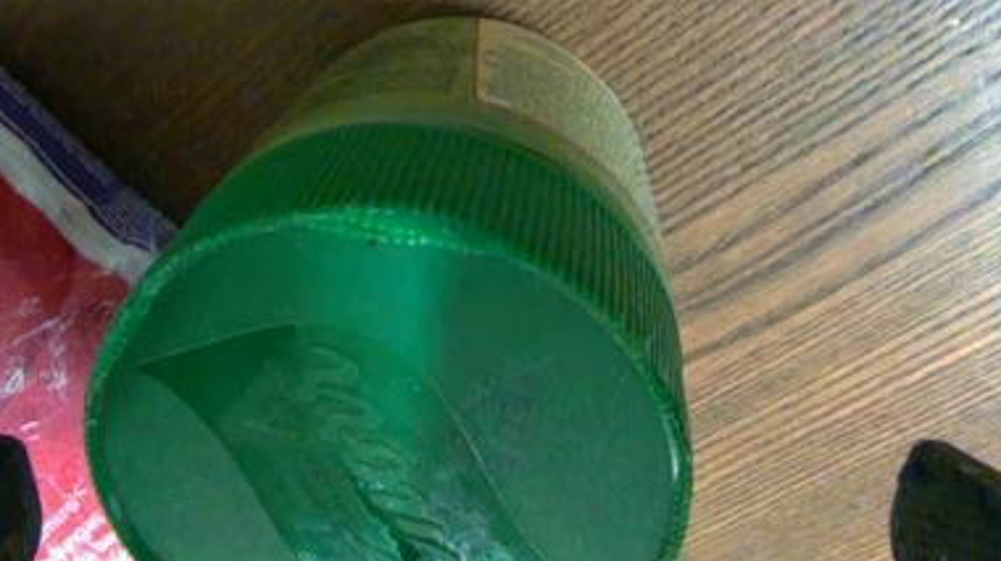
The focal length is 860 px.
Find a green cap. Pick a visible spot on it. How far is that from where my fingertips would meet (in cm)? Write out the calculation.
Where the fingertips would meet: at (454, 487), depth ≈ 9.5 cm
Green cap: at (354, 322), depth ≈ 8.3 cm
Forward = object depth − fingertip depth = 8.3 − 9.5 = -1.2 cm
Right of the fingertips ≈ -1.0 cm
Down from the fingertips ≈ -2.0 cm
Total distance = √(forward² + right² + down²) = √((-1.2)² + (-1.0)² + (-2.0)²) = 2.5 cm
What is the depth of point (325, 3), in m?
0.157
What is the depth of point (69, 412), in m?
0.131
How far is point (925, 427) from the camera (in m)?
0.175
